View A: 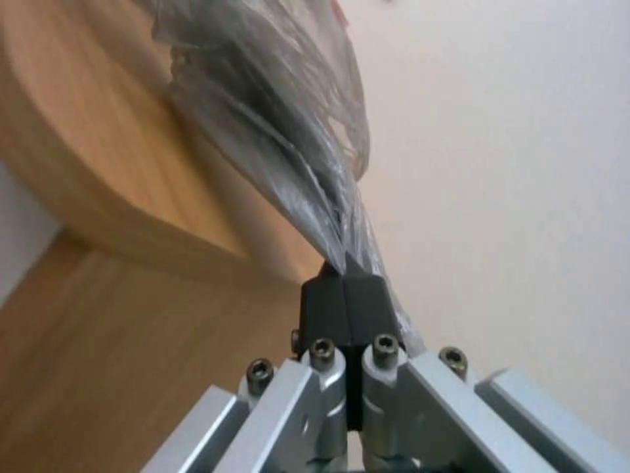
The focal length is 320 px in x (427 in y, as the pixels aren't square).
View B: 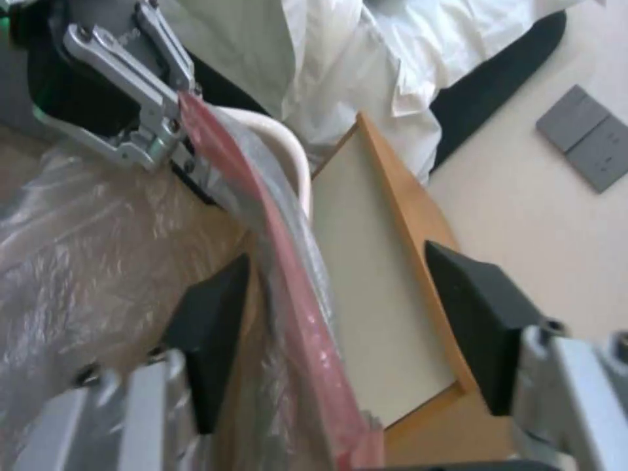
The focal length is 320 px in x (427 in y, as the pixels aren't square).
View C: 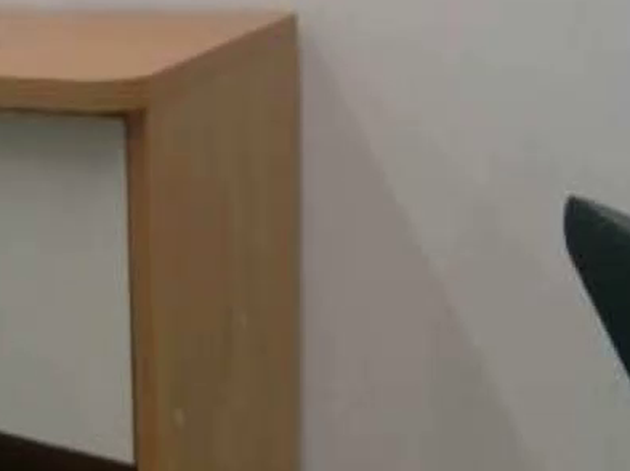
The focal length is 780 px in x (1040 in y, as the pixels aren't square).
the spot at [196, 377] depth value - 48.1 centimetres.
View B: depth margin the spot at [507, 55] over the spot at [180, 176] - 51.6 centimetres.
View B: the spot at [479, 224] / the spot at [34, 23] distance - 75.9 centimetres.
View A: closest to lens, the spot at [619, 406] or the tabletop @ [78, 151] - The tabletop @ [78, 151].
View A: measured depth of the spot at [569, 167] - 33.4 centimetres.
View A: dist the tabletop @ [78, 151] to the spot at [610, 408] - 41.3 centimetres.
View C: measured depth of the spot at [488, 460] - 74.1 centimetres.
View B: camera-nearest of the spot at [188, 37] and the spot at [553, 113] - The spot at [188, 37].
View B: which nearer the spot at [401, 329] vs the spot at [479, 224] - The spot at [401, 329].
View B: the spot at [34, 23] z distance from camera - 12.9 centimetres.
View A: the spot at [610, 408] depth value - 28.9 centimetres.
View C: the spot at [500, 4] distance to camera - 65.8 centimetres.
